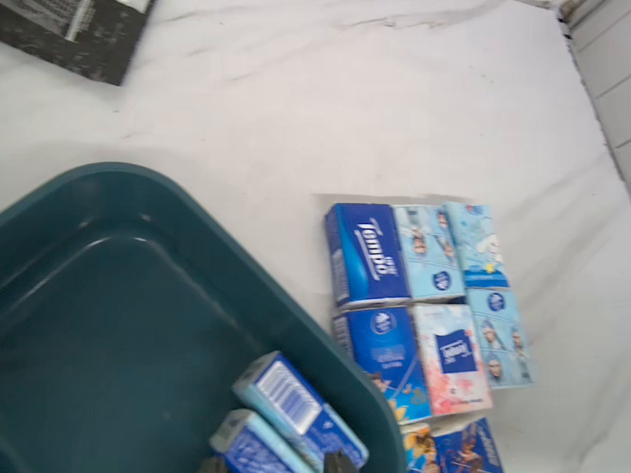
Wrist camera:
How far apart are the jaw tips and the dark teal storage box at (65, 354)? approx 175 mm
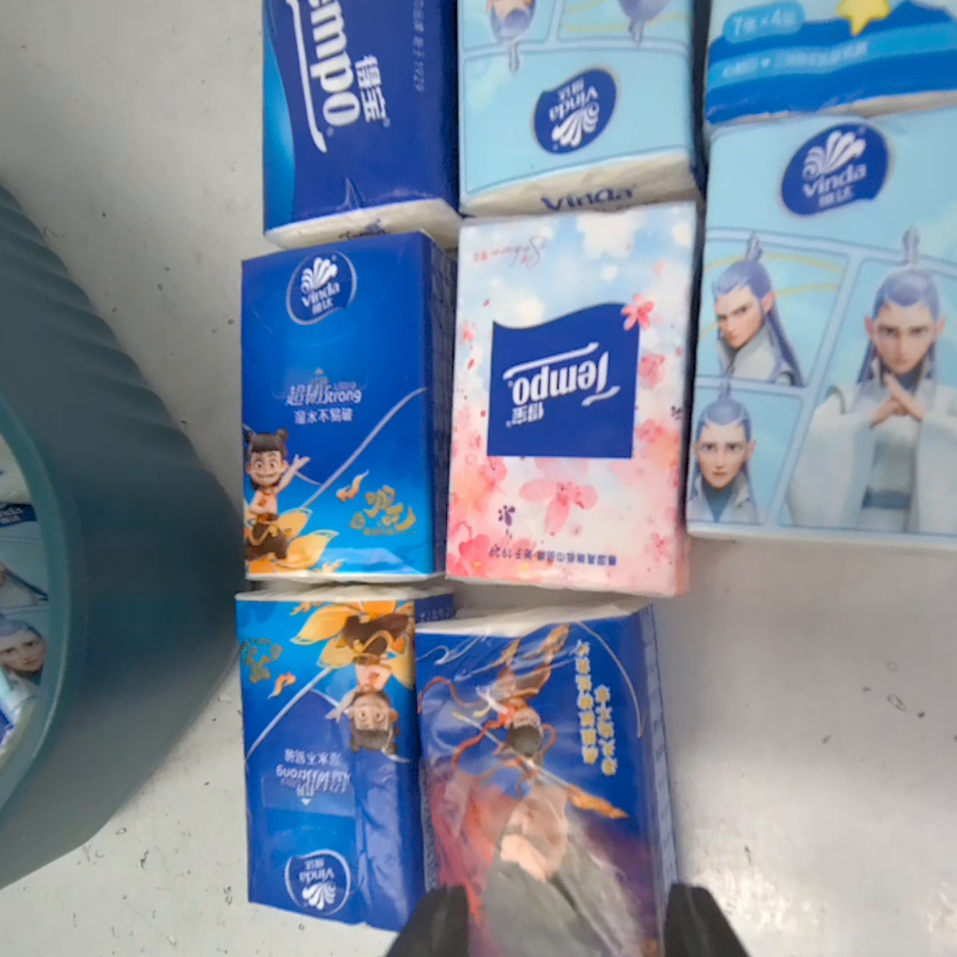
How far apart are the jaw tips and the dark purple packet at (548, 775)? approx 42 mm
